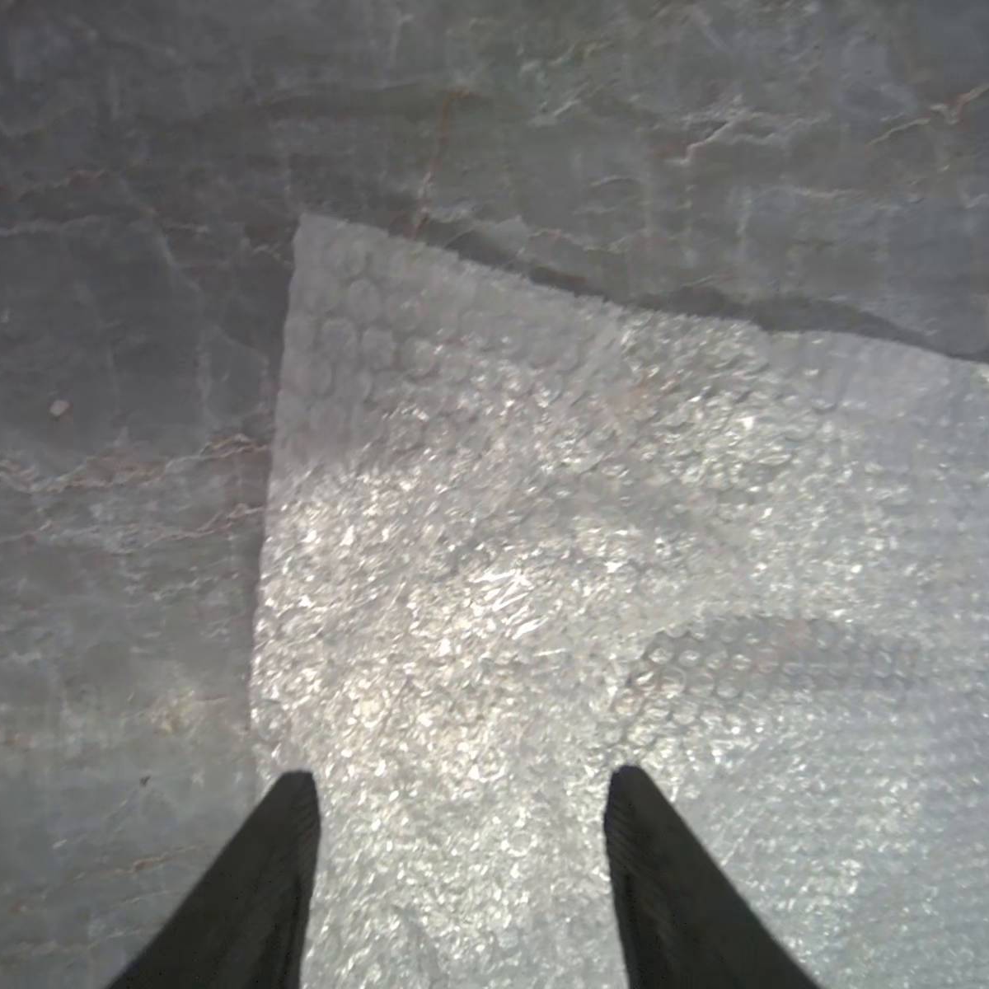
- Looking at the gripper, is the bubble wrap at (818, 571) off to its left or its right?
= right
- Tell me whether the jaws would still fall short of the bubble wrap at (818, 571) once pushed 64 mm along their axis. True or false?
= true
